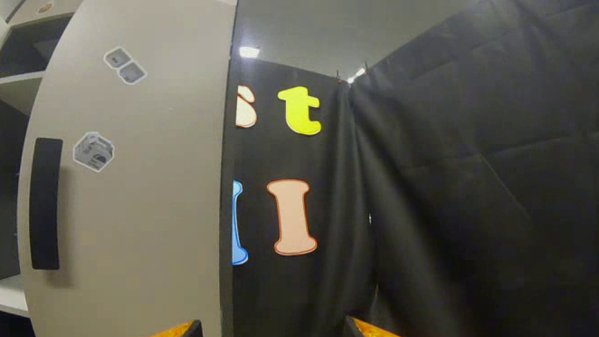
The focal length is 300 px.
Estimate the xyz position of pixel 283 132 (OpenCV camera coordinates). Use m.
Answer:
(-0.062, -0.166, 1.167)

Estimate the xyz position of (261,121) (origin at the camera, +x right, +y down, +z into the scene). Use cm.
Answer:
(-15.0, -21.3, 113.7)

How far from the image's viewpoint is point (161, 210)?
326 mm

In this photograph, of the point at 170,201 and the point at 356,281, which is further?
the point at 356,281

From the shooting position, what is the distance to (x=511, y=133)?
25.27 inches

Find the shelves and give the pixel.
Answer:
(4,139)

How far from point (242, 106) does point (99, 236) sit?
922 mm

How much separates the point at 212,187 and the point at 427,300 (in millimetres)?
844

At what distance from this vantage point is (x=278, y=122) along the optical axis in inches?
46.16

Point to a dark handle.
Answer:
[44,205]

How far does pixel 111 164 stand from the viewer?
0.300 m

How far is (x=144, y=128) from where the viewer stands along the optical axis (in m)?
0.330

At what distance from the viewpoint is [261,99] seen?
1.183 metres

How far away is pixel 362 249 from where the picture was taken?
110.2 cm

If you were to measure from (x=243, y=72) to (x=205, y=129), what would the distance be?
0.938m

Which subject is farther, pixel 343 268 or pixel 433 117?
pixel 343 268

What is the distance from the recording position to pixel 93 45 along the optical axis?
298mm

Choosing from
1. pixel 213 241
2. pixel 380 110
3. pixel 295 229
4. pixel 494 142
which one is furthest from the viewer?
pixel 380 110

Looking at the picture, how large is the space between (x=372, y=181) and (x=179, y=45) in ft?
3.170
